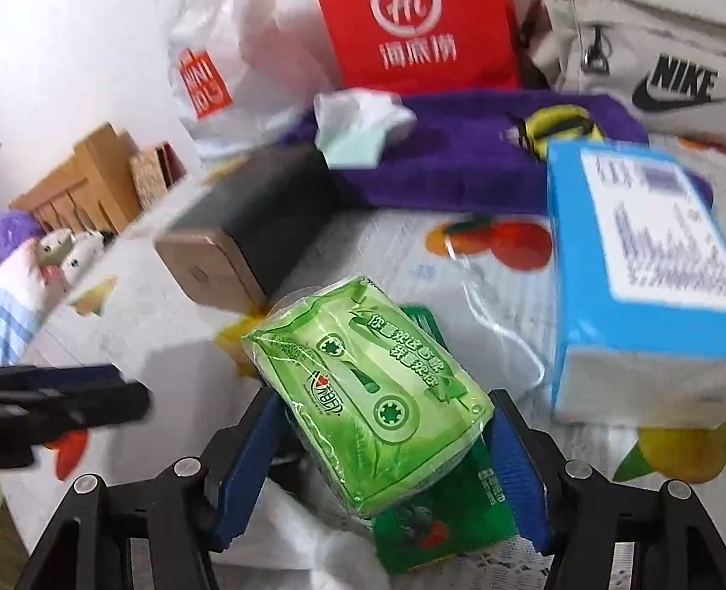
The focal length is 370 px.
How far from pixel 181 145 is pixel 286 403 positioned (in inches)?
33.93

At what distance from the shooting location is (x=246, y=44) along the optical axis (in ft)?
1.192

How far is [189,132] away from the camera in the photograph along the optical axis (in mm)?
509

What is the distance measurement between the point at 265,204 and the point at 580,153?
0.190 metres

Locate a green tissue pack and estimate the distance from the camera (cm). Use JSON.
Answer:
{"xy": [376, 384], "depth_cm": 10.7}

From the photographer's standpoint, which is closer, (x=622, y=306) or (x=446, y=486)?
(x=622, y=306)

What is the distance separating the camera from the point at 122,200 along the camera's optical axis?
0.825 meters

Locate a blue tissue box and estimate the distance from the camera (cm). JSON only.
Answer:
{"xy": [653, 276], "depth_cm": 10.2}

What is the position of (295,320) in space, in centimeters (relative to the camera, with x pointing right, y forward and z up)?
(-2.3, 12.5, -0.9)

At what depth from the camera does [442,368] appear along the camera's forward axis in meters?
0.109

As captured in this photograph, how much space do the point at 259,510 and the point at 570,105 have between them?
43.8 centimetres

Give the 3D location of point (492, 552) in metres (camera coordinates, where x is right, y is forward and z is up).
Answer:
(0.045, 0.104, -0.093)

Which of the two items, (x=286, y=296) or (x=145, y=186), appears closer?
(x=286, y=296)

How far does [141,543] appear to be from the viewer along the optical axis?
131 millimetres

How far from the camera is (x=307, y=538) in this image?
0.112 m

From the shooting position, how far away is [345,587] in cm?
9.6

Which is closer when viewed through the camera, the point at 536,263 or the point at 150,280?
the point at 536,263

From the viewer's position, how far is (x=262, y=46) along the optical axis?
379 mm

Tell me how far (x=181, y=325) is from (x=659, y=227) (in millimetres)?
292

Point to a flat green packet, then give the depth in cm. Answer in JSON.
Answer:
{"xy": [448, 516], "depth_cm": 11.4}
